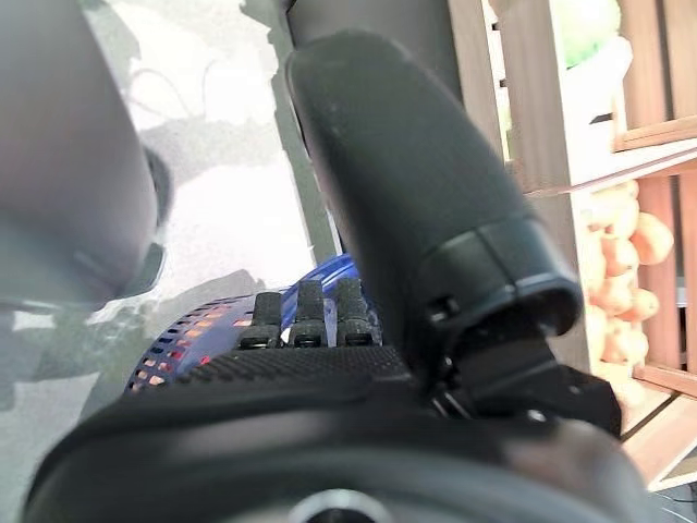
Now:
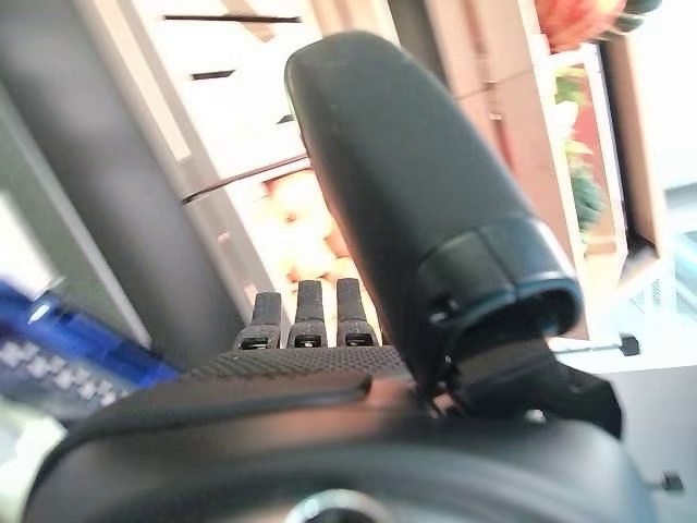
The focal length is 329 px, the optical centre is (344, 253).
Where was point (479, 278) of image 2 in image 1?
on the gripper
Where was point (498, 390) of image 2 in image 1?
on the gripper
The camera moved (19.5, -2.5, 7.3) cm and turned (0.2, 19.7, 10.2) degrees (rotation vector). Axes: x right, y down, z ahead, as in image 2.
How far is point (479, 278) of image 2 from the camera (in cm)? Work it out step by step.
In image 1: it moves with the camera, so can't triangulate
Depth ≈ 5.2 cm
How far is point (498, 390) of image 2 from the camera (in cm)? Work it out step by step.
In image 1: it moves with the camera, so can't triangulate
Depth ≈ 5.6 cm
